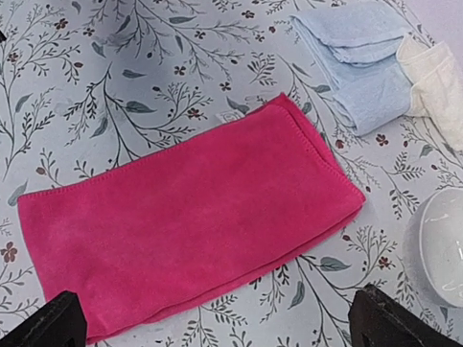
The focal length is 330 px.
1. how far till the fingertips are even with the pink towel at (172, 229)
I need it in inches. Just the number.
6.2
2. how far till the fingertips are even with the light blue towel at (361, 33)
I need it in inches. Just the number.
14.1
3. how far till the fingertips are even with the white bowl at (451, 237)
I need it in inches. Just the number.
5.5
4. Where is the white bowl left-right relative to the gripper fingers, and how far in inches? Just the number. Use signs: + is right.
9.8
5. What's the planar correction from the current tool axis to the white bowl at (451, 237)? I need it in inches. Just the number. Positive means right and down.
(9.8, 4.6)
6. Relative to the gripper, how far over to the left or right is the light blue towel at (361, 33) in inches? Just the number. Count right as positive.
7.9
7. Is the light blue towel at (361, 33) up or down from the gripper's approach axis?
up
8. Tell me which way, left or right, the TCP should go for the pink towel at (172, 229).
left
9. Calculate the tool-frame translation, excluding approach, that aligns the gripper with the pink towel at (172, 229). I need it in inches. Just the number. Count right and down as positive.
(-1.4, 3.9)
